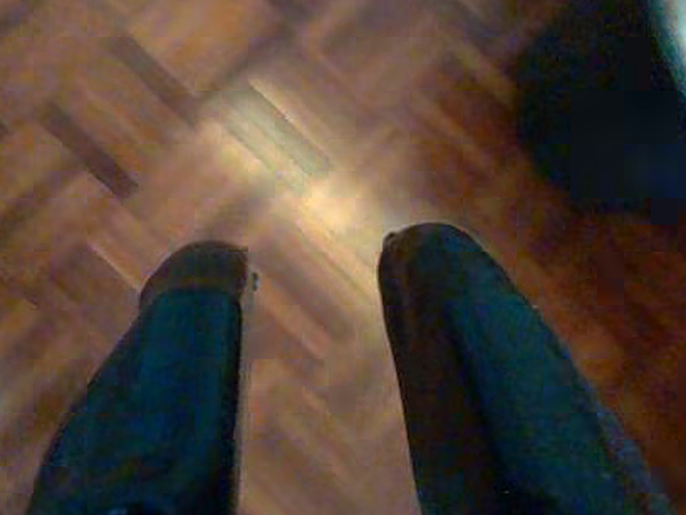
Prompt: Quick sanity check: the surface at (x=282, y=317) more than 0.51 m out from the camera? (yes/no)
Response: yes

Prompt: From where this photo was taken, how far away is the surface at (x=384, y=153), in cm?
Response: 70.3

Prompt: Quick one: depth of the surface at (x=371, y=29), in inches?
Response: 27.8

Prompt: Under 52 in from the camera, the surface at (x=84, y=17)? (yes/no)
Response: yes

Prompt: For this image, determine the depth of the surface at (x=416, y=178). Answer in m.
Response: 0.717

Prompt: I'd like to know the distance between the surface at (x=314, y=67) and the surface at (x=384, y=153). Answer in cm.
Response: 11.6

